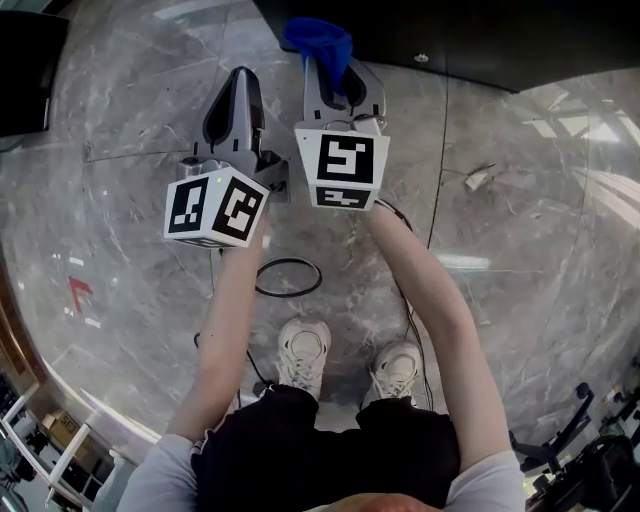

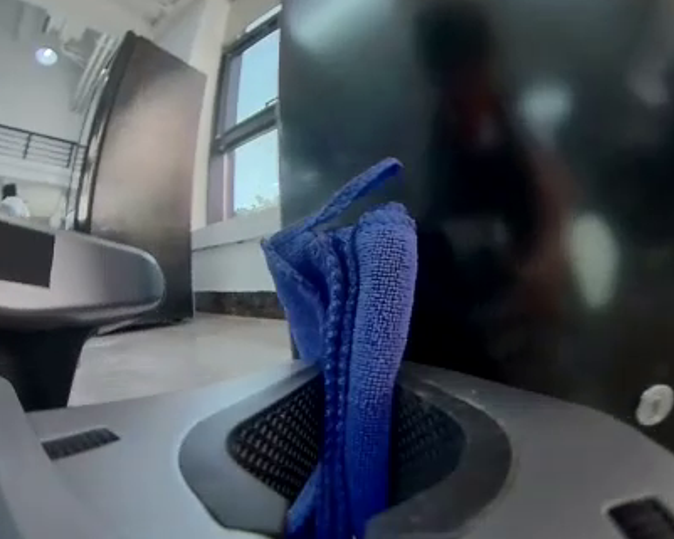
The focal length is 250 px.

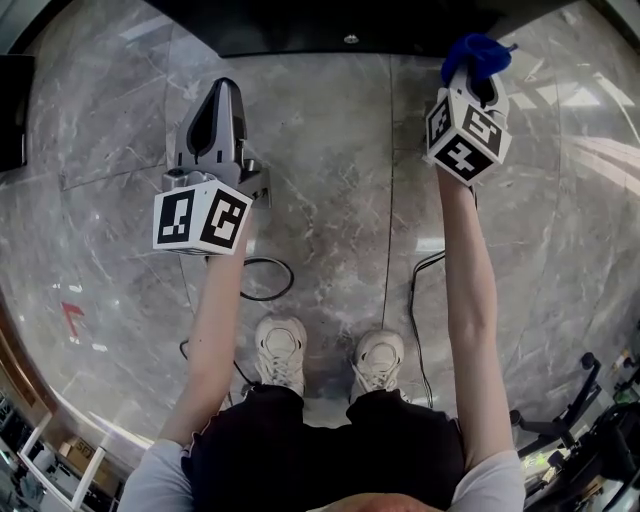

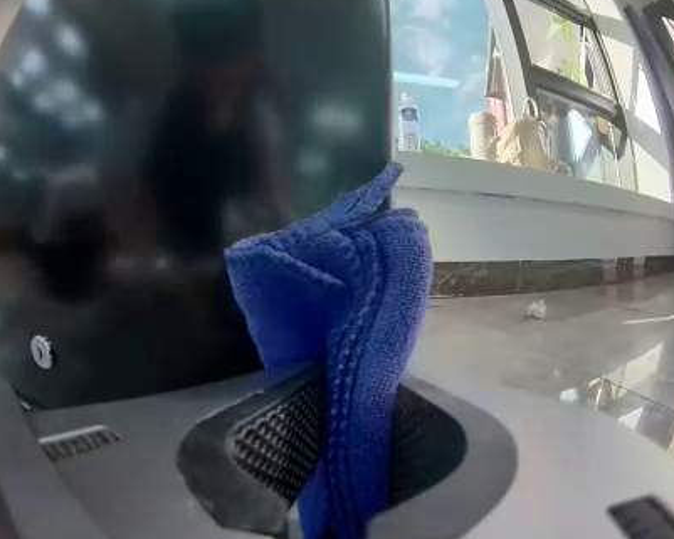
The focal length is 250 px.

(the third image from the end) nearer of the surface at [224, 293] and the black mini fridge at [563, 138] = black mini fridge at [563, 138]
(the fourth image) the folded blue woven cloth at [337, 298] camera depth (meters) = 0.089
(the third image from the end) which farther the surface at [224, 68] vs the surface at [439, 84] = surface at [224, 68]
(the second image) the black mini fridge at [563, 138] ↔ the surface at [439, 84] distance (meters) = 0.071
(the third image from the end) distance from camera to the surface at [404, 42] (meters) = 0.116
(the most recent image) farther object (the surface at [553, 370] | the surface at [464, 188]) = surface at [464, 188]
